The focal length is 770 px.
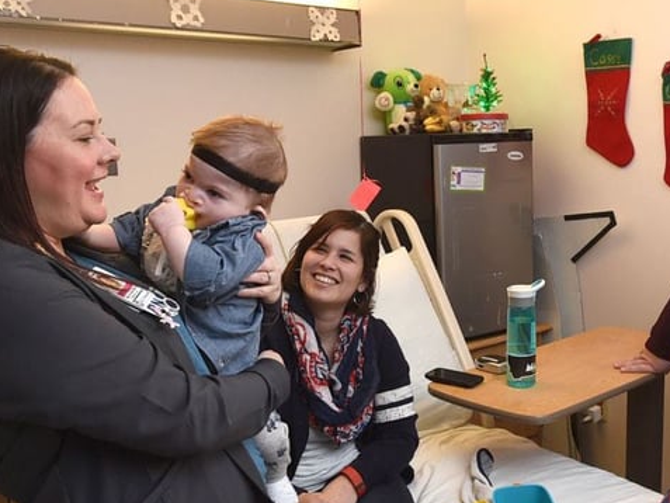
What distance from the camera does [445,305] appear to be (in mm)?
2510

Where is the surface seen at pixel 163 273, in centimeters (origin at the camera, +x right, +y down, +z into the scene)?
(-26, 3, 125)

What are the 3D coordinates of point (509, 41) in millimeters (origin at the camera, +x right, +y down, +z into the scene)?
(783, -944, 3396)

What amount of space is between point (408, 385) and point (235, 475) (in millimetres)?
735

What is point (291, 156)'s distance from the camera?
126 inches

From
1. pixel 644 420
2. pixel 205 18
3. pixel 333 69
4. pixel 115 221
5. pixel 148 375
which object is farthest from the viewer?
pixel 333 69

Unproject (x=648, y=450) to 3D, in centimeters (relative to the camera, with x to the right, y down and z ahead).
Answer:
(92, 58, 216)

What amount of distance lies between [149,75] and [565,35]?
1.65m

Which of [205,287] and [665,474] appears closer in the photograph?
[205,287]

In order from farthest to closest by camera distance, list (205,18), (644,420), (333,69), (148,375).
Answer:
(333,69) → (205,18) → (644,420) → (148,375)

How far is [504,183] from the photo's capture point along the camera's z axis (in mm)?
3008

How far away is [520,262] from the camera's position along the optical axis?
3.08 metres

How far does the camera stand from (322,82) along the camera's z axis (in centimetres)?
325

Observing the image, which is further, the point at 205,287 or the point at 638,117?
the point at 638,117

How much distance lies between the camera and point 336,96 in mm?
3282

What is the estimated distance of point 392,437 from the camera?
1.78 m

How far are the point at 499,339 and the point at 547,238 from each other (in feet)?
1.60

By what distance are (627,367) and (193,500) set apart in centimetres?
131

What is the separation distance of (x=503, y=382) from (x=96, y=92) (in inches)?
67.6

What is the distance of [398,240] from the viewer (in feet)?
9.05

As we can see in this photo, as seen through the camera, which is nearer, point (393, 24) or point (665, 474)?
point (665, 474)

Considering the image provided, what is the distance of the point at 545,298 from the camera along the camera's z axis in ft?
10.6

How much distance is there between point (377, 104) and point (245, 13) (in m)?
0.73
